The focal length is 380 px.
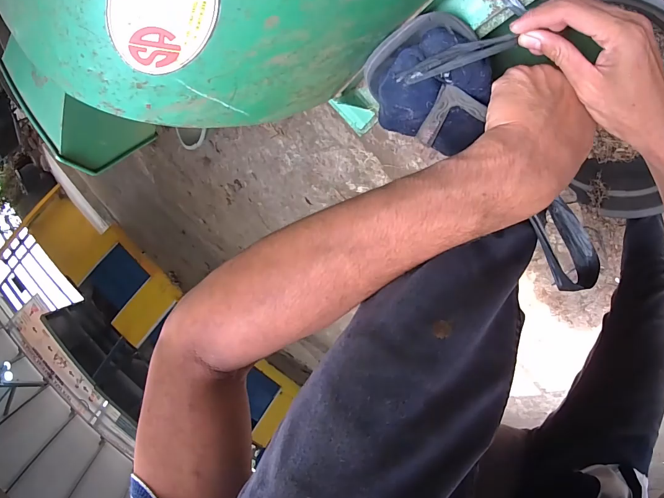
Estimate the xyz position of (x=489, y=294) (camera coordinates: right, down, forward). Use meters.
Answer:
(0.093, 0.027, 0.211)

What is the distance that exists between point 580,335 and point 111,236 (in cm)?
553.8

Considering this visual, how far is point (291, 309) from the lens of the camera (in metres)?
0.224

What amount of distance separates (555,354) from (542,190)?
1.738 m

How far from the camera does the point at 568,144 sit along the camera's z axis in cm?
21.1

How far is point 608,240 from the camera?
100.6 centimetres

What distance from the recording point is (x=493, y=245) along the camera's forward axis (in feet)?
0.797

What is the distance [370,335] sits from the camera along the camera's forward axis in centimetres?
19.0

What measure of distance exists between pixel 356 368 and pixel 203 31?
19.0 cm

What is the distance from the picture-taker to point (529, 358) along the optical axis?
66.41 inches

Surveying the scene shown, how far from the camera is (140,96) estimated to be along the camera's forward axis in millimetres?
214

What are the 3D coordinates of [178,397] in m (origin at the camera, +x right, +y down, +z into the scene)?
(-0.099, 0.089, 0.211)

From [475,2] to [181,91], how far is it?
8.33 inches

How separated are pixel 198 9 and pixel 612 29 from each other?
9.05 inches

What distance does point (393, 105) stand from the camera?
0.936 ft

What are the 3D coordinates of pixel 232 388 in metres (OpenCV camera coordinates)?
(-0.068, 0.089, 0.232)

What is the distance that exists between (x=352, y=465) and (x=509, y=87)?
0.804 feet

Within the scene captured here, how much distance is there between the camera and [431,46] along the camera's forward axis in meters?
0.236
